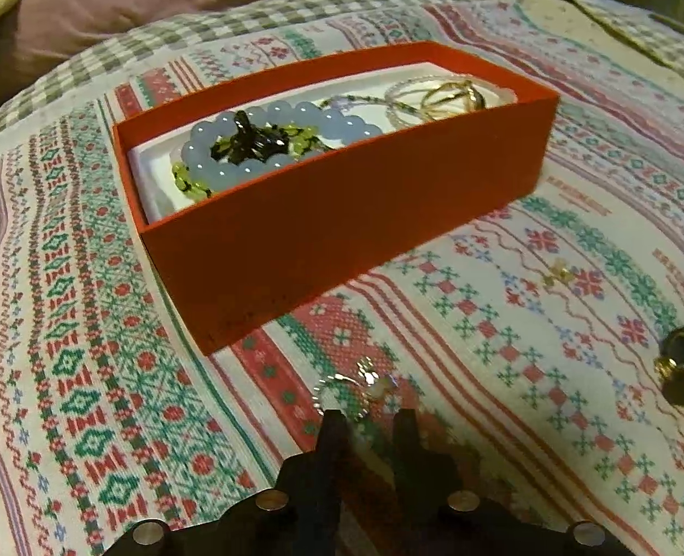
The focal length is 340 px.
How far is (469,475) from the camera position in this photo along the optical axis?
0.333ft

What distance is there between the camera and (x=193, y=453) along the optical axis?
0.366ft

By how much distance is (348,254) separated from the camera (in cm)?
14.1

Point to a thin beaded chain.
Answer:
[369,100]

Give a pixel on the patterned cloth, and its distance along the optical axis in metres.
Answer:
(566,427), 0.107 metres

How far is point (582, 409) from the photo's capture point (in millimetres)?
110

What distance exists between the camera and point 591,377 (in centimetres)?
11.7

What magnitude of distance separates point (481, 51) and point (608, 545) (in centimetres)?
37.6

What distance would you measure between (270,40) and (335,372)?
0.968 ft

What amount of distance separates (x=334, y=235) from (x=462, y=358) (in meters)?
0.061

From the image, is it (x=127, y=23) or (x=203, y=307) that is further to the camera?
(x=127, y=23)

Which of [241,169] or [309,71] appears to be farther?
[309,71]

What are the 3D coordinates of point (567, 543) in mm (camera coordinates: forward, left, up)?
(57, -47, -56)

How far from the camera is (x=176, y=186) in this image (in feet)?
0.469

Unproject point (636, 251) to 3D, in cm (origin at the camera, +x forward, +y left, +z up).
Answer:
(15.5, -14.8, 1.7)

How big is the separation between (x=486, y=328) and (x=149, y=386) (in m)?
0.128

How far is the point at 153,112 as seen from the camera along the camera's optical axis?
0.152m

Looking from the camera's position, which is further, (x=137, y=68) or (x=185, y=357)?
(x=137, y=68)

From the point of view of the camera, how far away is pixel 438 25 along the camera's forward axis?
32.6cm

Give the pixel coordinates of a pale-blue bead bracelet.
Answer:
[265,136]
